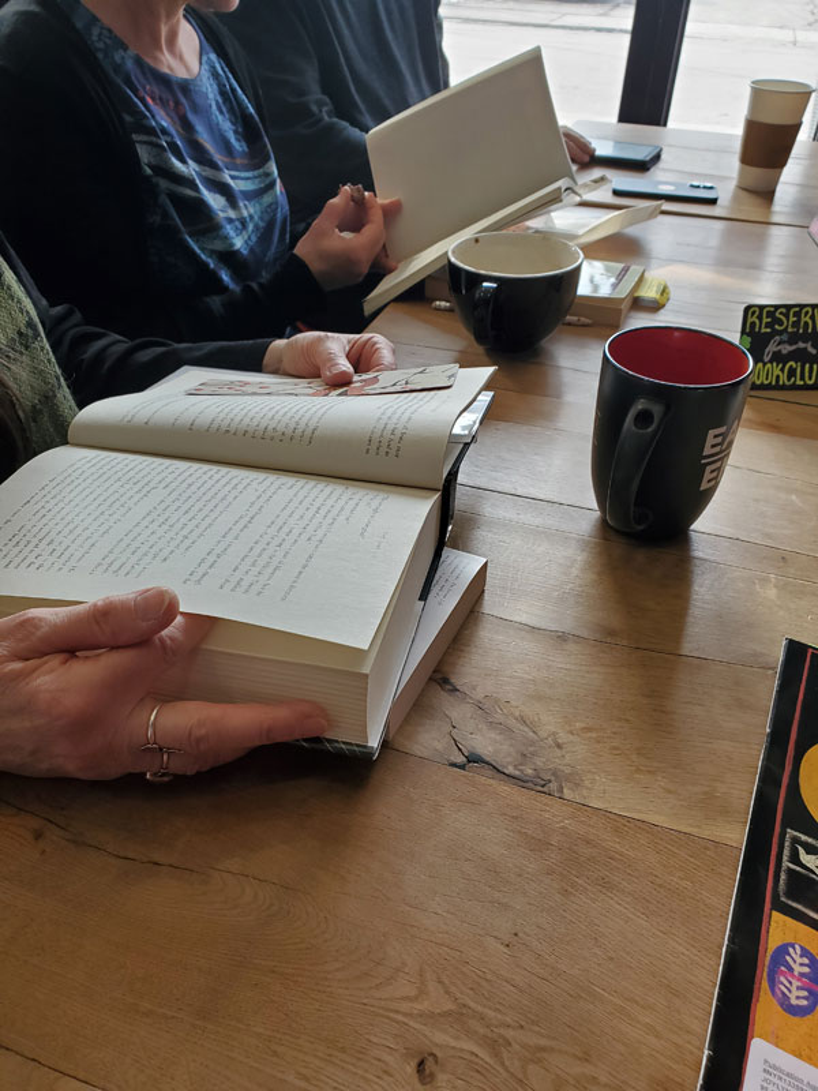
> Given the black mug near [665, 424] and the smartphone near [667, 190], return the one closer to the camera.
black mug
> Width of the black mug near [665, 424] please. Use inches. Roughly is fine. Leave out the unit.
3
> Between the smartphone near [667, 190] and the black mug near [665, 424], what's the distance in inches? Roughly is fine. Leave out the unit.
28
